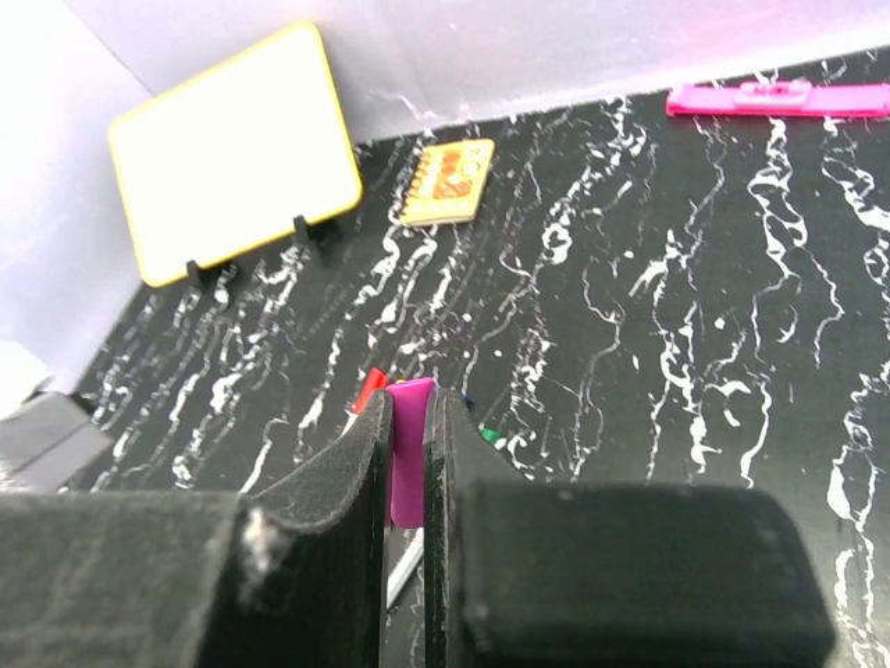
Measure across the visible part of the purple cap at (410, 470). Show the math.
Real size ≈ 3.8 cm
Opposite edges: (410, 380), (410, 528)
Size in the image = 528 − 380 = 148 px
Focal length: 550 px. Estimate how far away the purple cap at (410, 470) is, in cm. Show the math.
Depth = focal length × real size / size in the image = 550 × 3.8 / 148 = 14.1 cm
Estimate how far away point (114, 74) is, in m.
0.706
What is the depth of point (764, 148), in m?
0.418
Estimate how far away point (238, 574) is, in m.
0.038
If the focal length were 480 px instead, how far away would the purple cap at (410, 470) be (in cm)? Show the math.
Depth = focal length × real size / size in the image = 480 × 3.8 / 148 = 12.3 cm
